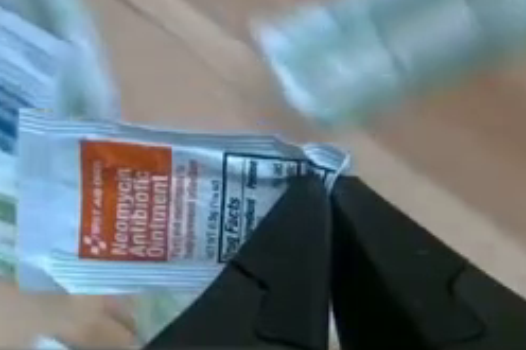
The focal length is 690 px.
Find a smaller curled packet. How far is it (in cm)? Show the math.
Location: (145, 200)
Endpoints: (169, 287), (185, 133)
Apparent size = sqrt((185 - 169)**2 + (287 - 133)**2) = 155 px
Actual size ~ 4.8 cm
Depth = focal length * actual size / apparent size = 690 * 4.8 / 155 = 21.4 cm
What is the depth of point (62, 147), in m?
0.221
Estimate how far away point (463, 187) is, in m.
0.189
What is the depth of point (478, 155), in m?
0.188
